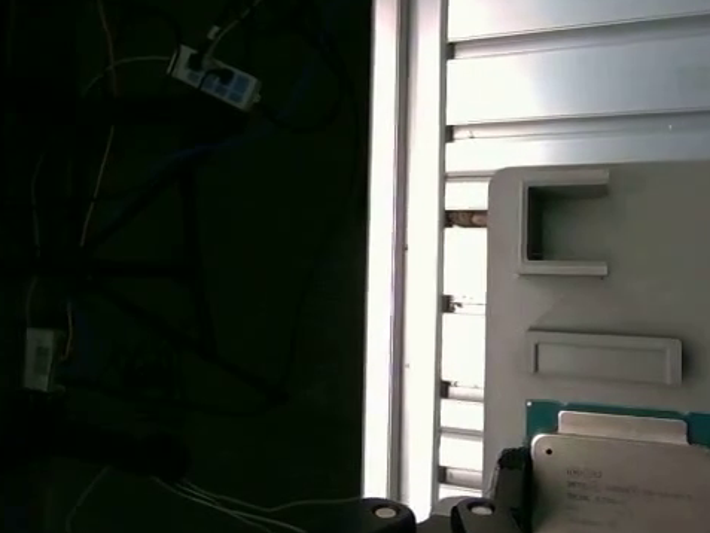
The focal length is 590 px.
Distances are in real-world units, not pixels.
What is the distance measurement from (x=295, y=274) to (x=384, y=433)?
856 millimetres

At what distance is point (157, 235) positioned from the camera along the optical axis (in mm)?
1198

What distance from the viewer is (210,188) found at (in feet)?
3.776

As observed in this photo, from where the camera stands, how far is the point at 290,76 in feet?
3.578

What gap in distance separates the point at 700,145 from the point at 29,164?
4.729 ft

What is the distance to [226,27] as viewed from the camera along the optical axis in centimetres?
113.1

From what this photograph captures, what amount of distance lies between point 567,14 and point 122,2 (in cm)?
125.6

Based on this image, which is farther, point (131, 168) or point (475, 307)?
point (131, 168)

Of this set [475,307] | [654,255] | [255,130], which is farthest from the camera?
[255,130]

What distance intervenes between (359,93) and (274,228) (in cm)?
29.1

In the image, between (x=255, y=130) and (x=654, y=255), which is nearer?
(x=654, y=255)

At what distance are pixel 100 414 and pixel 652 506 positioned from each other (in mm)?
1302

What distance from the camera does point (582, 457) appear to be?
0.144 meters

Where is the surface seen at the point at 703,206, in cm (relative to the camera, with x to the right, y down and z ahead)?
(11.4, -2.0, 19.5)

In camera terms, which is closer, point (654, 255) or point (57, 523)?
point (654, 255)

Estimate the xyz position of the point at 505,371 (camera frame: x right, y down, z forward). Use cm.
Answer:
(5.2, 3.6, 20.8)

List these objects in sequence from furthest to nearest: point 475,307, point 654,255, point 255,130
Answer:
point 255,130 > point 475,307 > point 654,255

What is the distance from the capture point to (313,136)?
1.073 meters

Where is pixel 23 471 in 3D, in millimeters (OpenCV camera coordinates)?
(-761, 469, 1324)

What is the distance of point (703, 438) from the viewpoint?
141mm

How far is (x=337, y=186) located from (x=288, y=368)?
34.5cm

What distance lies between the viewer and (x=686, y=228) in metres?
0.196

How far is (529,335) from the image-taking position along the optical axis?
0.206 metres
